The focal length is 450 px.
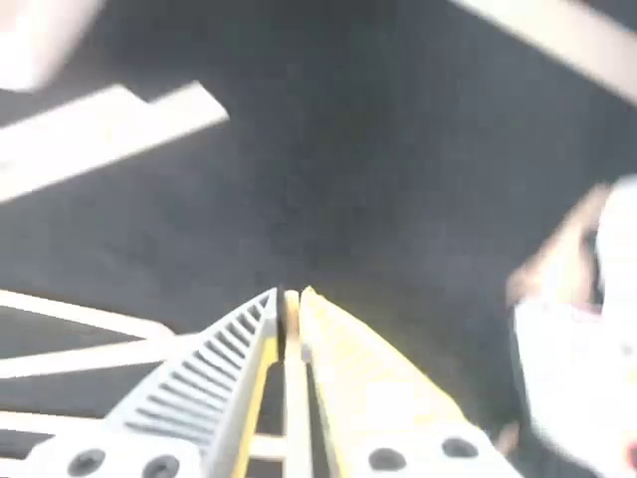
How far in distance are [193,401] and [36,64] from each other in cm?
19.0

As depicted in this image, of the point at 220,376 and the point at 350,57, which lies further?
the point at 350,57

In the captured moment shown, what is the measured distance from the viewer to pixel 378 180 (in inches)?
8.69

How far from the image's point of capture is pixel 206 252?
0.687ft

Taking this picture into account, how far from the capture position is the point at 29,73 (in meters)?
0.206

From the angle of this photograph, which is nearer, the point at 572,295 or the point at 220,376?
the point at 220,376

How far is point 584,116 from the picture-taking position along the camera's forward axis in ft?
0.772

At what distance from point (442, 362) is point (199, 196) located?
139 mm

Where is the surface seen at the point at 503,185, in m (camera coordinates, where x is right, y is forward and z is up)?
(0.099, 0.229, 0.024)

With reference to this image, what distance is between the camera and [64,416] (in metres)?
0.198

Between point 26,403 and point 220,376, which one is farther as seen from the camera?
point 26,403

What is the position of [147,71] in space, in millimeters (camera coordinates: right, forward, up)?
(-74, 212, 75)

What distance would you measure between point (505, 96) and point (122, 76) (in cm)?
18.7

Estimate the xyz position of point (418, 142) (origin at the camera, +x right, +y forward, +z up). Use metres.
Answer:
(0.055, 0.225, 0.045)

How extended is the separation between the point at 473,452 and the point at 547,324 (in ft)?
0.523

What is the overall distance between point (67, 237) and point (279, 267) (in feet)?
0.314

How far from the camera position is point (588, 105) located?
0.773 ft

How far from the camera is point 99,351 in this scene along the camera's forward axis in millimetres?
201

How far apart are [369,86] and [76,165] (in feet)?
0.468

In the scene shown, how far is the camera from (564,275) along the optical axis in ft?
0.746

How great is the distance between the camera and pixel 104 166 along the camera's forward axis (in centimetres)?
20.7
